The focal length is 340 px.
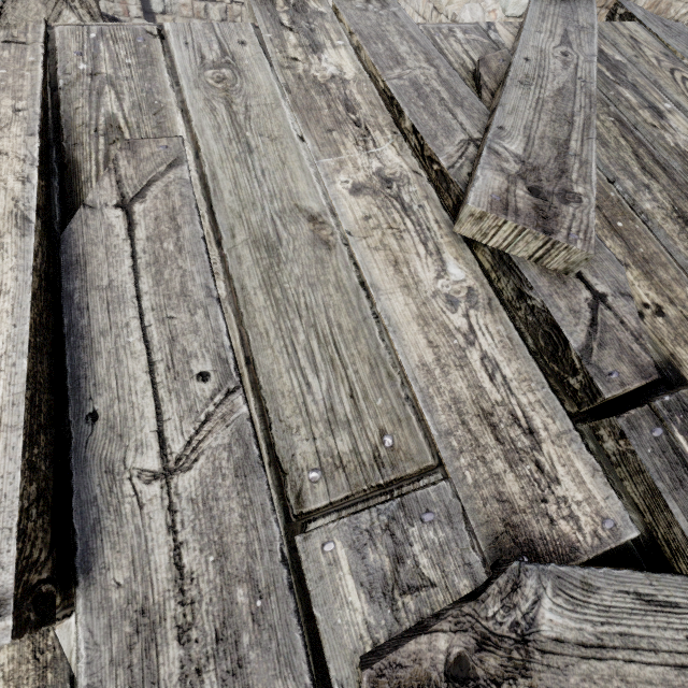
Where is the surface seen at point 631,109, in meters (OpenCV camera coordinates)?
(2.12, -1.73, 2.54)

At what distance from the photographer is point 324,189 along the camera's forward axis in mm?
1762

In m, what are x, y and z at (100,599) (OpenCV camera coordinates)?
(-0.67, 0.70, 0.94)

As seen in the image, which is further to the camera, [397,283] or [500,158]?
[500,158]

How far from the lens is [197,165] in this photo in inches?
67.3

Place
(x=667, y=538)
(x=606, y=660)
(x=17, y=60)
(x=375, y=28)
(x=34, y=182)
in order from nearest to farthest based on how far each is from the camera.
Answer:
(x=606, y=660) < (x=667, y=538) < (x=34, y=182) < (x=17, y=60) < (x=375, y=28)

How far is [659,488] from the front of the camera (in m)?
1.18

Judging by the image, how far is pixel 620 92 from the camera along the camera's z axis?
2.62 metres

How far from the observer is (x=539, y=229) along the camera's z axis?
1431 mm

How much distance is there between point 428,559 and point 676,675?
78 cm

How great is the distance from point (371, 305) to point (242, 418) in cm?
71

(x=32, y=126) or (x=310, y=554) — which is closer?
(x=310, y=554)

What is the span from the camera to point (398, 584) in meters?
1.06

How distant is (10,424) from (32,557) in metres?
0.36

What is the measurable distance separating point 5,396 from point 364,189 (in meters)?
1.63

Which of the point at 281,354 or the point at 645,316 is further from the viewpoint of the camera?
the point at 645,316

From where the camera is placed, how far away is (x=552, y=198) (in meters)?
1.55

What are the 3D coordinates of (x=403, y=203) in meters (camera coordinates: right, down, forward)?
(0.30, -0.71, 1.75)

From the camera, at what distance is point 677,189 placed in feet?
7.22

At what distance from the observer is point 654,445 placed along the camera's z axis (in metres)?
1.24

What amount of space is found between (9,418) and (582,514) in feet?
6.07

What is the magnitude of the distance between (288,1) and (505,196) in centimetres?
226

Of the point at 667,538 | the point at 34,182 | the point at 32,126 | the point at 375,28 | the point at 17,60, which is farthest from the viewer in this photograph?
the point at 375,28
